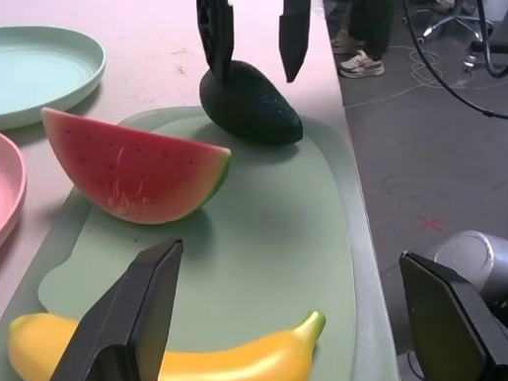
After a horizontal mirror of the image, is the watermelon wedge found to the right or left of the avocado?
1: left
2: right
2
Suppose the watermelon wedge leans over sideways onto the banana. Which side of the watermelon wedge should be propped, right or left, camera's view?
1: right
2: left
1
